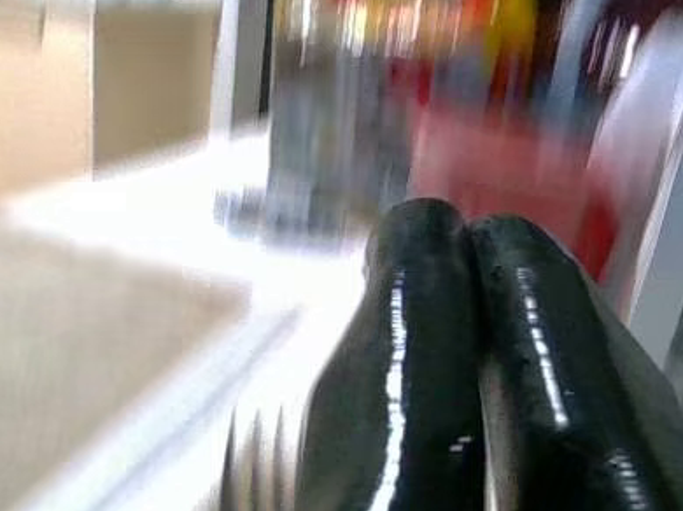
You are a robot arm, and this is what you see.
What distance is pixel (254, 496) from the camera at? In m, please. 0.194
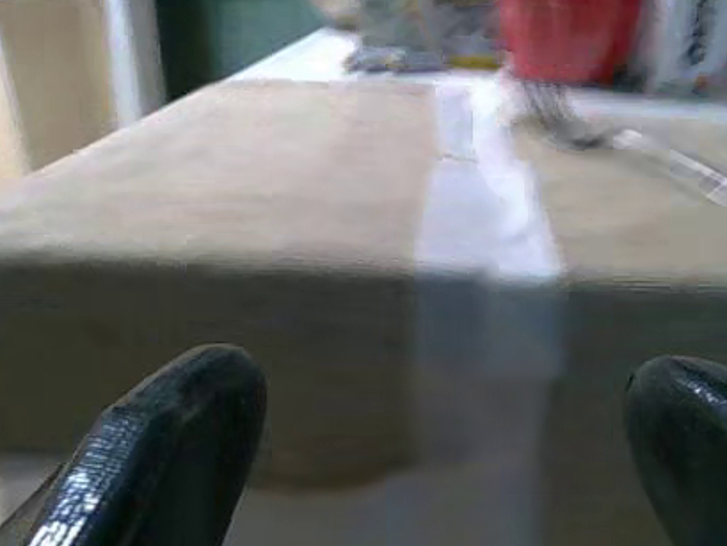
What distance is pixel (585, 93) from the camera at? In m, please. 0.490
